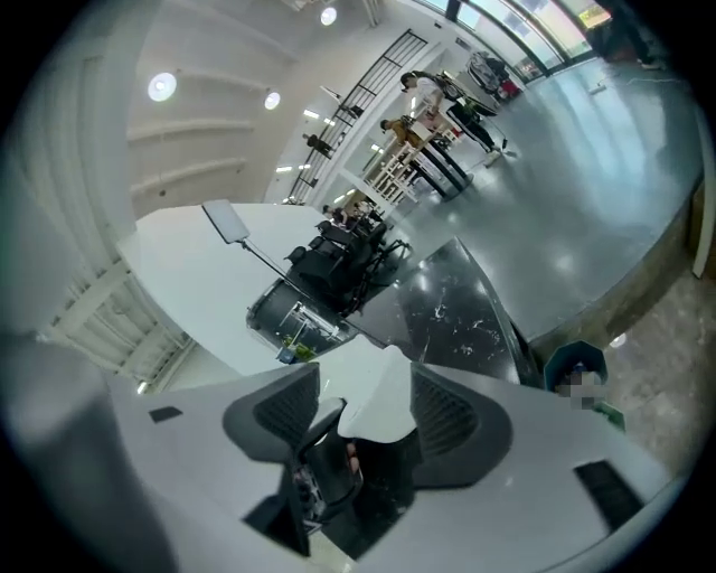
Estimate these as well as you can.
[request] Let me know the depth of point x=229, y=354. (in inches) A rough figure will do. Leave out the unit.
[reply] 43
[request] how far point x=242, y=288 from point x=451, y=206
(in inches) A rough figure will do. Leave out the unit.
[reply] 104
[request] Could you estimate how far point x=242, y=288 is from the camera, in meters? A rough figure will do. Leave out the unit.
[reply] 1.56
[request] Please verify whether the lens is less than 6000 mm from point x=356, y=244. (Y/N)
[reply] Y.
